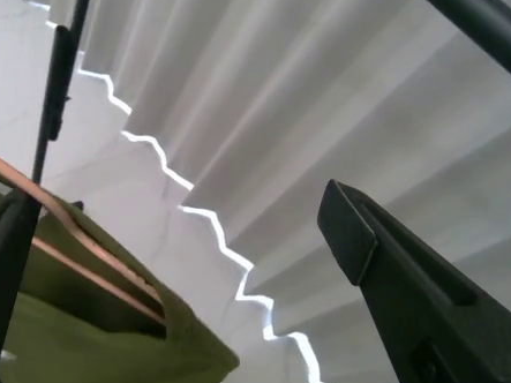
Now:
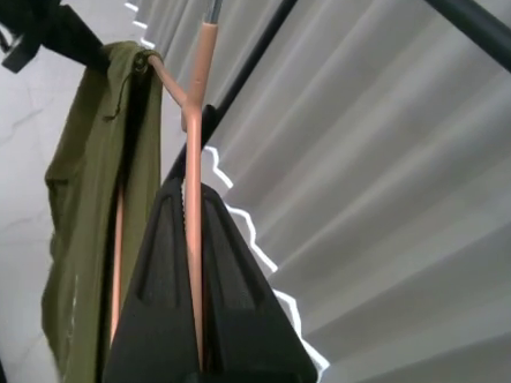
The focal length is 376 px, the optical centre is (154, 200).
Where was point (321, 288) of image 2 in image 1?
[233, 198]
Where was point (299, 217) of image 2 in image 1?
[201, 132]
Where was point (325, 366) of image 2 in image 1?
[248, 268]
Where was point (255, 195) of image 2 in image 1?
[156, 118]
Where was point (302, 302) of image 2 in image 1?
[219, 215]
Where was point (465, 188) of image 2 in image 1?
[343, 74]
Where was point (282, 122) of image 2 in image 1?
[166, 34]
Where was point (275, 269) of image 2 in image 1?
[189, 188]
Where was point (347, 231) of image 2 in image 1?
[247, 137]
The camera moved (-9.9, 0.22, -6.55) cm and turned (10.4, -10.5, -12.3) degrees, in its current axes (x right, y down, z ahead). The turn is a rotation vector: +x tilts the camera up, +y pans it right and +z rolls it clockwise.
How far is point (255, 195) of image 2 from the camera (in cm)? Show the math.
Match in image 1: (156, 118)
Lens distortion: small
Corrected for the turn = (156, 118) rotated by (-10.4, 10.5, 12.3) degrees = (235, 196)
Disparity in x = 235 - 255 = -20 px
Pixels from centre = 235 - 154 = 81 px
Depth = (focal length · move right - pixels from centre · move ahead) / disparity = (376 · (-9.9) - 81 · (-6.55)) / (-20) = (-3722.4 - (-530.55)) / (-20) = -3191.85 / (-20) = 159.6 cm
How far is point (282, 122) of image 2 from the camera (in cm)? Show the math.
Match in image 1: (166, 34)
Lens distortion: small
Corrected for the turn = (166, 34) rotated by (-10.4, 10.5, 12.3) degrees = (260, 120)
Disparity in x = 260 - 282 = -22 px
Pixels from centre = 260 - 154 = 106 px
Depth = (focal length · move right - pixels from centre · move ahead) / disparity = (376 · (-9.9) - 106 · (-6.55)) / (-22) = (-3722.4 - (-694.3)) / (-22) = -3028.1 / (-22) = 137.6 cm
